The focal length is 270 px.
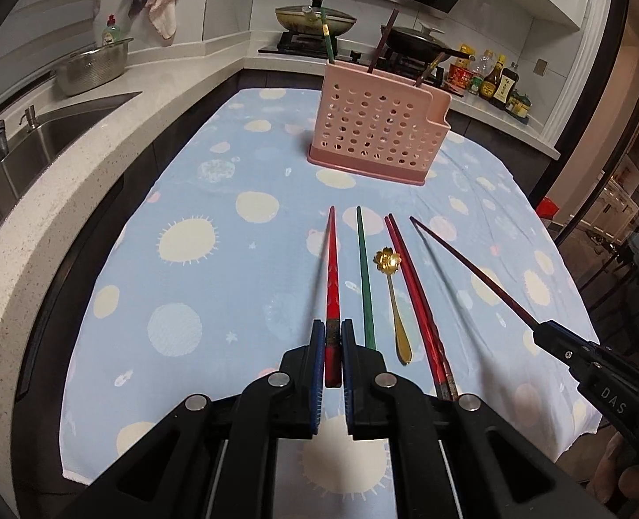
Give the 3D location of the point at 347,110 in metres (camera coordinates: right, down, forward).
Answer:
(0.033, -0.189, 0.306)

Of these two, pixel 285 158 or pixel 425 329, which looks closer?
pixel 425 329

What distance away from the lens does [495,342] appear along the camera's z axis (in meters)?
0.229

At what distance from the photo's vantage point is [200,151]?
1.133 feet

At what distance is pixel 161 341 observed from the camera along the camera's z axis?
18.2 centimetres

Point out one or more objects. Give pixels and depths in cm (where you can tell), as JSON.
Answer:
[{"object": "bright red chopstick", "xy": [332, 279]}, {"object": "gold flower-bowled spoon", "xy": [392, 292], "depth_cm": 25.1}, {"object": "tabletop", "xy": [110, 305], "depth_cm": 18.8}, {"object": "pink perforated utensil holder", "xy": [376, 133], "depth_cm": 32.4}, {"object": "green chopstick", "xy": [364, 279], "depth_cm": 25.3}]

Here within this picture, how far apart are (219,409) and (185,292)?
0.172 m

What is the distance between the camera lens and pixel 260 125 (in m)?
0.413

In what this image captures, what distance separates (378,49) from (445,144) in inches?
12.76

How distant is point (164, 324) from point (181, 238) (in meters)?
0.094

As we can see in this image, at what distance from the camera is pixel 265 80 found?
2.288 feet

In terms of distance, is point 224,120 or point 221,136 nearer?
point 221,136

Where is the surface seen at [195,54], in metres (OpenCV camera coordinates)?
(-0.396, -0.628, 0.594)

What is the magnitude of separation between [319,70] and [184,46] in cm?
44.4

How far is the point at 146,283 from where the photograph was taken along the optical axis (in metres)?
0.210

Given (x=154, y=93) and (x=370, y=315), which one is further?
(x=154, y=93)

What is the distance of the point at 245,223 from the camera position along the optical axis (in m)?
0.274

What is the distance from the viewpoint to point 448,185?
404 millimetres
